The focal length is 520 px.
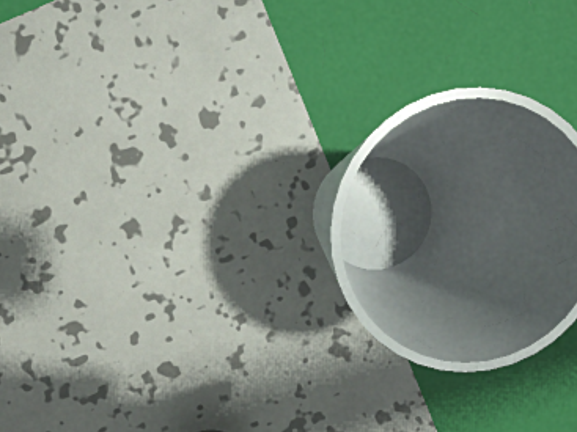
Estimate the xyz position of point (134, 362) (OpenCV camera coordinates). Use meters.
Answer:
(-0.079, 0.075, 0.255)

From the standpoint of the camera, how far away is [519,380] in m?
0.286

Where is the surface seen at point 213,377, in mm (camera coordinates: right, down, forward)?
(-40, 83, 262)

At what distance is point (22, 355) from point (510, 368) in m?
0.253

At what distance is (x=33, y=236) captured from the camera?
0.802ft

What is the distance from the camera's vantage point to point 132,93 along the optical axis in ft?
0.811

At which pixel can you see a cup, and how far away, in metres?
(467, 228), 0.239 metres

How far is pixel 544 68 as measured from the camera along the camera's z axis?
0.277m

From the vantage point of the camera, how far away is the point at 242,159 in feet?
0.842

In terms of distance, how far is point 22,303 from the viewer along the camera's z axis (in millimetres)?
246

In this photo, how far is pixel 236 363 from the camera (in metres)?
0.263

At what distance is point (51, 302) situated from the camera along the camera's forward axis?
24.8cm
